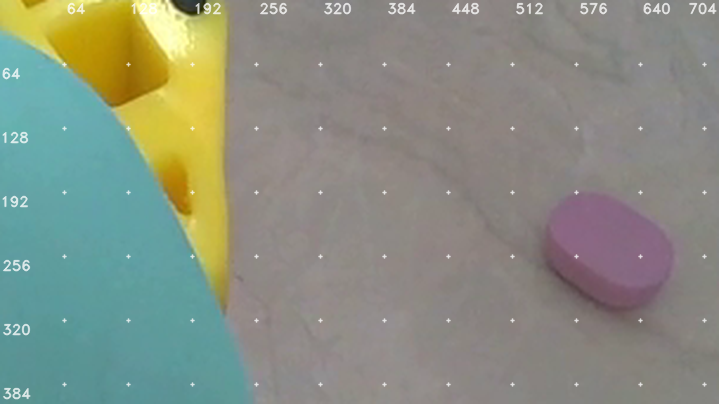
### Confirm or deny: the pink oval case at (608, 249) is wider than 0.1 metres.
nope

